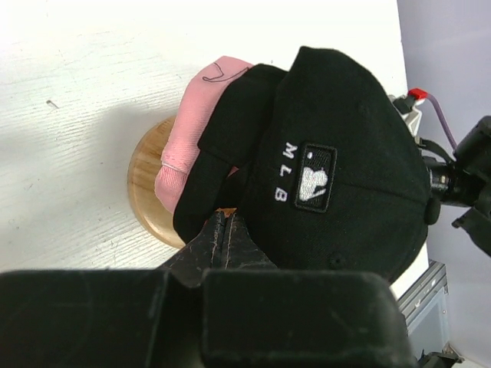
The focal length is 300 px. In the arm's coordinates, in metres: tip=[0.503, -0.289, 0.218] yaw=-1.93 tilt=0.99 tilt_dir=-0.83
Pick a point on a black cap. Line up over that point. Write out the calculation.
Black cap: pixel (334, 192)
Spot straight below the gripper: (133, 196)
Offset right in the image ≈ 0.038 m
Offset up in the image ≈ 0.014 m
Image right, in the arm's axes = (cos(yaw), sin(yaw)) = (cos(-1.93), sin(-1.93)) = (-0.352, -0.936)
Image up, in the arm's axes = (-sin(yaw), cos(yaw)) = (0.936, -0.352)
Move = offset right × image right + offset up × image up = 0.038 × (-0.352, -0.936) + 0.014 × (0.936, -0.352) = (0.000, -0.040) m
New position = tip + move = (0.503, -0.289) + (0.000, -0.040) = (0.503, -0.329) m
Length of the move = √(0.000² + (-0.040)²) = 0.040 m
Lined up already (within 0.02 m)? 0.040 ≥ 0.02, so no
